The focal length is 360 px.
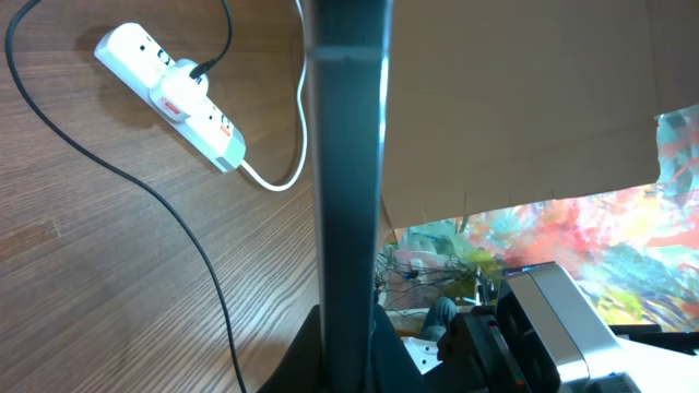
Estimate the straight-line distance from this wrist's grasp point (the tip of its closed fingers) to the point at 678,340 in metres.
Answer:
0.241

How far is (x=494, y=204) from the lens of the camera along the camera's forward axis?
0.927m

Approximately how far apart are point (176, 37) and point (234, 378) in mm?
456

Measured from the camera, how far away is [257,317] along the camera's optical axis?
51.0 centimetres

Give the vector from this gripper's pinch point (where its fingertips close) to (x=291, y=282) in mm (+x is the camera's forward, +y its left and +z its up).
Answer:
(499, 98, -108)

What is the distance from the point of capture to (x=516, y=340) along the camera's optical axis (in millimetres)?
155

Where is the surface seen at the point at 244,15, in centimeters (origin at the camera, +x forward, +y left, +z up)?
(61.3, 18.5, 31.7)

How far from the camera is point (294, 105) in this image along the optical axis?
706mm

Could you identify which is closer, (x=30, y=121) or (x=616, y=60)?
(x=30, y=121)

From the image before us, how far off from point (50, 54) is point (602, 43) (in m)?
0.881

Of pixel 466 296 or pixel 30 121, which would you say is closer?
pixel 30 121

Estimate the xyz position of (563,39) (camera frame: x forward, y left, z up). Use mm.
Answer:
(711, -432, 320)

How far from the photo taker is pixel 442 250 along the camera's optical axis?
2530mm

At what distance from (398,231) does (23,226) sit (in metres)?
0.900

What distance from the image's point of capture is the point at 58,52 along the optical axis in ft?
1.114

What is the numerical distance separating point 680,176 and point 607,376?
8.620 ft

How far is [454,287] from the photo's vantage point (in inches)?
94.22

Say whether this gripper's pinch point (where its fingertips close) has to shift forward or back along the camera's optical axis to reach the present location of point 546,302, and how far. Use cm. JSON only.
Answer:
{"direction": "forward", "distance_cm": 3.5}

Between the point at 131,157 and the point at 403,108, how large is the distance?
2.103 feet

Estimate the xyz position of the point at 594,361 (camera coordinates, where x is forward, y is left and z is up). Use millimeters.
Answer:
(112, -79, -53)

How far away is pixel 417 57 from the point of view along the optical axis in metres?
0.812

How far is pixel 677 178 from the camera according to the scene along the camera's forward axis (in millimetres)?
2017

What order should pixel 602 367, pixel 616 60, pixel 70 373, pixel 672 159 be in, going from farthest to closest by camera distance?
pixel 672 159 > pixel 616 60 > pixel 70 373 > pixel 602 367

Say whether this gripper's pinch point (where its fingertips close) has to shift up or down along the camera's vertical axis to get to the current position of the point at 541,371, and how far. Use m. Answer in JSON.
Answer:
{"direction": "down", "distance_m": 0.033}

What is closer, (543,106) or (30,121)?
(30,121)

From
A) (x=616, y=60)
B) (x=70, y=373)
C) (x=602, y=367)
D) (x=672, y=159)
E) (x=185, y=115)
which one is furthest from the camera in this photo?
(x=672, y=159)

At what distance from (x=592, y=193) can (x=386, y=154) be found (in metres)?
0.501
